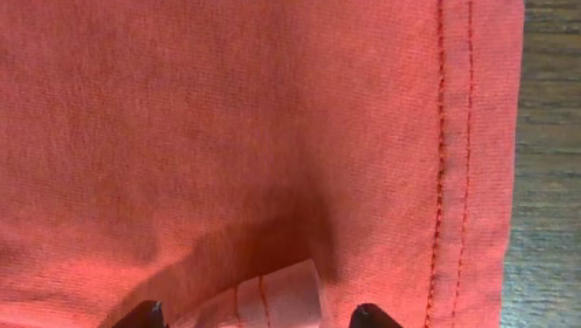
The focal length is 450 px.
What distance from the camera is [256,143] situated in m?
0.106

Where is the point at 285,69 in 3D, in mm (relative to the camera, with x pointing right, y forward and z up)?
(-1, 103, 22)

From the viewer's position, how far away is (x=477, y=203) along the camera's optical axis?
0.355 ft

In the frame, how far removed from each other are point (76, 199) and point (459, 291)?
0.319 feet

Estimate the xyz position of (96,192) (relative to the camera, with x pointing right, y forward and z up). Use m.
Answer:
(-0.048, 0.107, -0.007)

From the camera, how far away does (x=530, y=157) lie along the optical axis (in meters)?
0.107

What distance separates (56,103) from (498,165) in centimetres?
10.5

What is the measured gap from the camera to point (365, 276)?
0.363 feet

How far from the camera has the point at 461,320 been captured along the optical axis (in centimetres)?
11.4

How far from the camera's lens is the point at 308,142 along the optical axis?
0.348 feet

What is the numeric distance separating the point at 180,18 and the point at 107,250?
0.060 meters

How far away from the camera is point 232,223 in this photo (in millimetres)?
110

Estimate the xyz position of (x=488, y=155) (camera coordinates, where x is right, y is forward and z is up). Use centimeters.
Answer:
(4.6, 10.6, 0.2)

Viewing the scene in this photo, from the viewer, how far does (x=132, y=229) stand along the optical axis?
0.356ft

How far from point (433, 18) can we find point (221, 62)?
0.048 metres

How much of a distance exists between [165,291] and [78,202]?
31 mm

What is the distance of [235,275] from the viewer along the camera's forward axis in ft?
0.366

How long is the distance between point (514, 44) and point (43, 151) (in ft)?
0.371
